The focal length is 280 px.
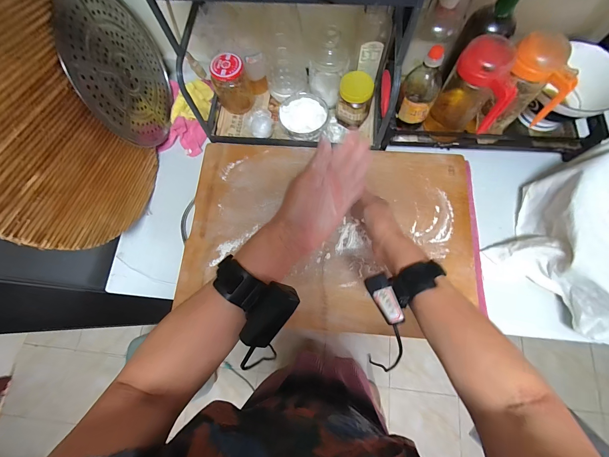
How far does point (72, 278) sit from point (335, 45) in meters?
0.72

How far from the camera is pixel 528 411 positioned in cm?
24.0

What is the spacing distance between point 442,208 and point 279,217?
0.43 m

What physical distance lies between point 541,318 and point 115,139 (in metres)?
0.93

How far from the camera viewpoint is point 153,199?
643 millimetres

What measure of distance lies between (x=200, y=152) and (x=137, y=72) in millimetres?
201

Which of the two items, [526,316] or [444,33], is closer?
[444,33]

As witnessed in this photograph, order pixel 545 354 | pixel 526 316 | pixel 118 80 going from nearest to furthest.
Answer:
1. pixel 118 80
2. pixel 526 316
3. pixel 545 354

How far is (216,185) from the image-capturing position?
24.64 inches

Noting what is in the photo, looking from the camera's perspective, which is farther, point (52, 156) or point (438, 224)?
point (438, 224)

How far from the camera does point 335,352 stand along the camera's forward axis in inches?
51.14

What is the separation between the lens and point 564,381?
118.3 centimetres

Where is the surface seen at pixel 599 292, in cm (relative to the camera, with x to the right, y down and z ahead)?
(47.6, 10.3, 44.5)

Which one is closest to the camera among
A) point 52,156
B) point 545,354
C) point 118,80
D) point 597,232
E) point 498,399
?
point 498,399

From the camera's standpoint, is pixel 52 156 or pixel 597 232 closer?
pixel 52 156

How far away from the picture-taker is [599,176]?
0.49m

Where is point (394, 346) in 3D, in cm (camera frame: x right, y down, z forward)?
(42.2, 55.4, 129.8)

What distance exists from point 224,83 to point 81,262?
488 millimetres

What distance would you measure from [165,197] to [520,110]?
75.2 centimetres

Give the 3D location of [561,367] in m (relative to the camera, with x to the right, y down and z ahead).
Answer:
(1.098, 0.596, 1.182)

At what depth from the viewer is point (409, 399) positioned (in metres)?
1.25

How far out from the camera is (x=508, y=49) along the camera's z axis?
44.2 cm

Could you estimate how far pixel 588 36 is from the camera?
558 millimetres
